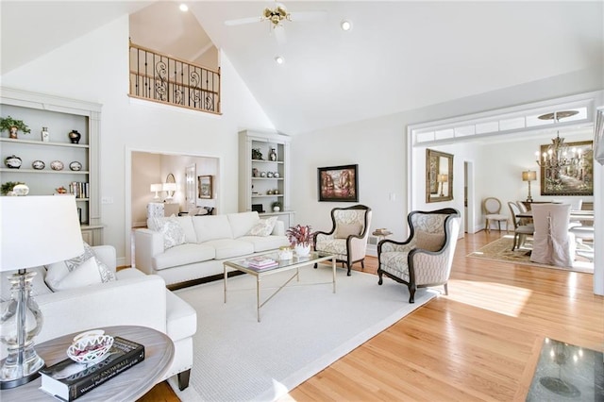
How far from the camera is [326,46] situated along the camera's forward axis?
4977 millimetres

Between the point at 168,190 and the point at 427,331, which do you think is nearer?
the point at 427,331

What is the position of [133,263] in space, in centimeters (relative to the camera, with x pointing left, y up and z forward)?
(303, -113, 546)

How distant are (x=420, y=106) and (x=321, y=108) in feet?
6.58

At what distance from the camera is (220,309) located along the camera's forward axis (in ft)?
10.8

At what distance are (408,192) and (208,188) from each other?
5.41 metres

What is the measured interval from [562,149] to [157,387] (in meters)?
10.3

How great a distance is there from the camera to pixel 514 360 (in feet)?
7.60

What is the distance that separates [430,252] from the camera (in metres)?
3.55

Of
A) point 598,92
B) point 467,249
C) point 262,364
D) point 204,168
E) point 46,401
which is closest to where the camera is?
point 46,401

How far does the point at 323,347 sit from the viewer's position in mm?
2510

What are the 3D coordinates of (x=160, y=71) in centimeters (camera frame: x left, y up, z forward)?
(336, 309, 724)

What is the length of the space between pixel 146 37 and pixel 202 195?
4163mm

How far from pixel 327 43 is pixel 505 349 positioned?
4.64m

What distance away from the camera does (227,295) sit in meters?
3.75

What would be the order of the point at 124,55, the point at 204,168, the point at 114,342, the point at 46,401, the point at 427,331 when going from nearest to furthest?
the point at 46,401
the point at 114,342
the point at 427,331
the point at 124,55
the point at 204,168

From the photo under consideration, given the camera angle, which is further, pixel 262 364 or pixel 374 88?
pixel 374 88

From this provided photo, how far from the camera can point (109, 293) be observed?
5.81ft

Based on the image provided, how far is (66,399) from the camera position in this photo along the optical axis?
103 cm

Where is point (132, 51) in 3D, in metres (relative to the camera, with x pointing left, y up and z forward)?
(4.14, 3.66, 7.43)

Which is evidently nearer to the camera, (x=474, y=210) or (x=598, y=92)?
(x=598, y=92)

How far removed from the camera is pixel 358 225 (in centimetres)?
516

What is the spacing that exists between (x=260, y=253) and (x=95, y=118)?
3358 millimetres
